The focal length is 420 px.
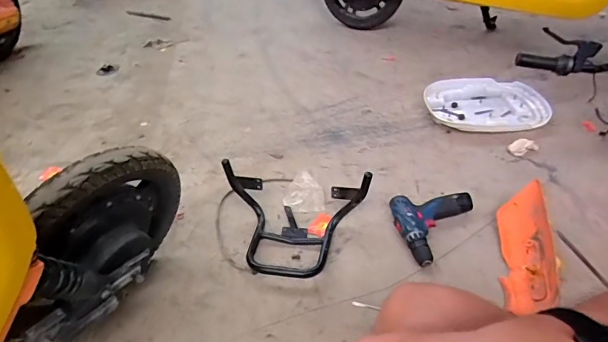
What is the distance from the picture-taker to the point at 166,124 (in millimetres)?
1359

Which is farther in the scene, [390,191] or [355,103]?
[355,103]

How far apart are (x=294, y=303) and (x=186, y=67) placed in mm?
1149

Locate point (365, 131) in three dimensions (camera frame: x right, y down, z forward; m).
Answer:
(0.189, -0.121, 1.302)

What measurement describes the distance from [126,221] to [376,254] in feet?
1.715

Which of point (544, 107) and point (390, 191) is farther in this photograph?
point (544, 107)

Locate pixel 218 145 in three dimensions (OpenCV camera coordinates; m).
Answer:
(-0.254, -0.075, 1.262)

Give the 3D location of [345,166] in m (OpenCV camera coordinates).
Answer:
(0.117, -0.013, 1.180)

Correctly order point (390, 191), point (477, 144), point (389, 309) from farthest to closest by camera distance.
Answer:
point (477, 144) → point (390, 191) → point (389, 309)

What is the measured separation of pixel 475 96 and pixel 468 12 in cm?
79.1

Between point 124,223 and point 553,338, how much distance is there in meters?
0.663

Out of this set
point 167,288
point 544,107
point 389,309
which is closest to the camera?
point 389,309

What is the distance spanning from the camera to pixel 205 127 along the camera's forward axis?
1337 millimetres

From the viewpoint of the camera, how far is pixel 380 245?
0.964 metres

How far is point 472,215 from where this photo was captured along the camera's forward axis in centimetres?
100.4

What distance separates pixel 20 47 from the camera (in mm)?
1832

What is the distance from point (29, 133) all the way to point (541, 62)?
1.547m

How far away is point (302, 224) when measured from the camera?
3.287 feet

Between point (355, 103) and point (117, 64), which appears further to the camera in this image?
point (117, 64)

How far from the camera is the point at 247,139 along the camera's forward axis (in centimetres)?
128.1

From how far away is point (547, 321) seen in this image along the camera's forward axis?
0.955 ft

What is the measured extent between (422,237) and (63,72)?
60.40 inches

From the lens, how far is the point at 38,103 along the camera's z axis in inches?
60.52
